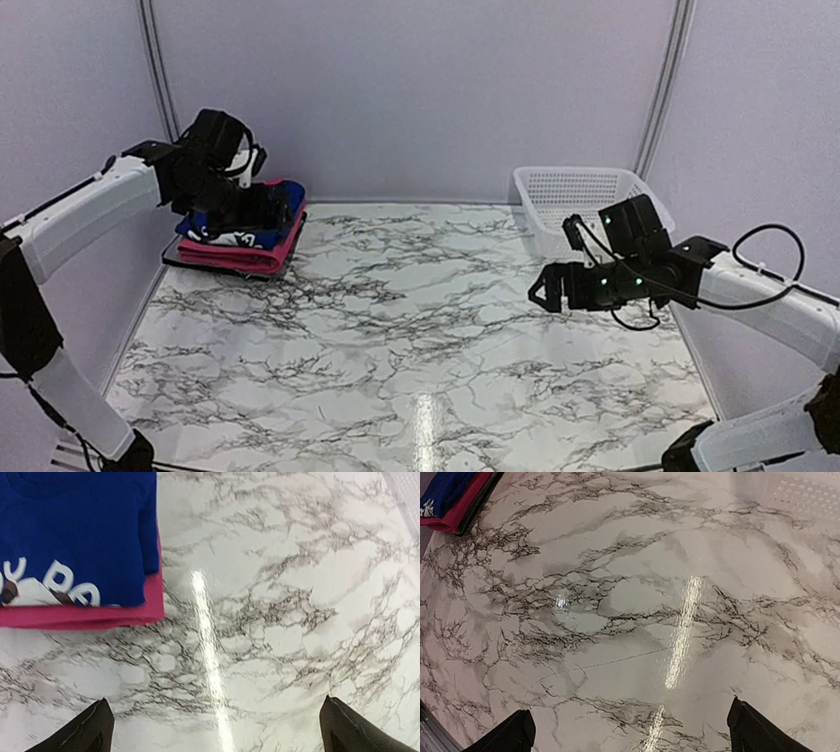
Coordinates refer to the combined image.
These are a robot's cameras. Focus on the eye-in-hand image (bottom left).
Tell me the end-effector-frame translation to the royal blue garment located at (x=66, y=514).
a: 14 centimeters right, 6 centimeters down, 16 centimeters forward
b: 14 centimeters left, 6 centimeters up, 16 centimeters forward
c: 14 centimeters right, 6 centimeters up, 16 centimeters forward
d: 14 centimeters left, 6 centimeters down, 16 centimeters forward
b
